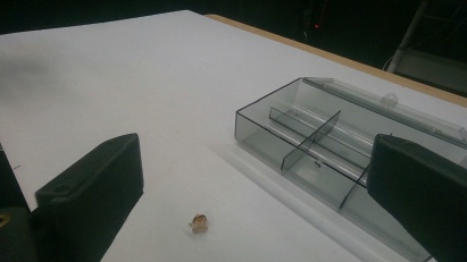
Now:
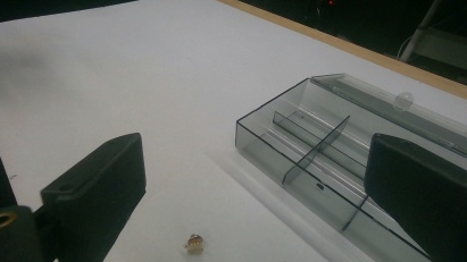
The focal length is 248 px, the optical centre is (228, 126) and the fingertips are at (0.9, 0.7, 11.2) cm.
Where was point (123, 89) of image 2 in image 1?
[123, 91]
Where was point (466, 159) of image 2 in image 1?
[449, 143]
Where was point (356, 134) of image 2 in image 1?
[349, 129]
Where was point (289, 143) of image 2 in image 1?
[285, 136]
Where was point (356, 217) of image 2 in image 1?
[351, 194]
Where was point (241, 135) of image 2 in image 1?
[241, 125]
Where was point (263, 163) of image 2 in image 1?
[262, 152]
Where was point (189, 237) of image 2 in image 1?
[193, 216]
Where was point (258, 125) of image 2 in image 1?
[256, 118]
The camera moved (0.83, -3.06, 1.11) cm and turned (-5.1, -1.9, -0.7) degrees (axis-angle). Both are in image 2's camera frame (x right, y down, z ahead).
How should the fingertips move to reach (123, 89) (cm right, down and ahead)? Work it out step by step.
In image 1: (123, 91)
Lens distortion: small
With the camera's turn undone = (123, 91) rotated by (5.1, 1.9, 0.7) degrees = (131, 68)
Disparity in y = 68 − 89 = -21 px
Pixels from centre = 68 − 126 = -58 px
Depth = (focal length × move down − pixels from centre × move ahead) / disparity = (248 × (-3.06) − (-58) × 1.11) / (-21) = (-758.88 − (-64.38)) / (-21) = -694.5 / (-21) = 33.1 cm
Right of the camera ≈ -14.1 cm
Down from the camera ≈ -5.1 cm
Offset = (right, down, depth) − fingertips = (-14.1, -5.1, 33.1) − (0.9, 0.7, 11.2) = (-15.0, -5.8, 21.9) cm
Between the fingers? no
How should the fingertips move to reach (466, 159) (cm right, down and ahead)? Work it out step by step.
In image 1: (449, 143)
Lens distortion: small
With the camera's turn undone = (449, 143) rotated by (5.1, 1.9, 0.7) degrees = (463, 124)
Disparity in y = 124 − 159 = -35 px
Pixels from centre = 124 − 126 = -2 px
Depth = (focal length × move down − pixels from centre × move ahead) / disparity = (248 × (-3.06) − (-2) × 1.11) / (-35) = (-758.88 − (-2.22)) / (-35) = -756.66 / (-35) = 21.6 cm
Right of the camera ≈ 21.0 cm
Down from the camera ≈ 2.9 cm
Offset = (right, down, depth) − fingertips = (21.0, 2.9, 21.6) − (0.9, 0.7, 11.2) = (20.1, 2.2, 10.4) cm
Between the fingers? no
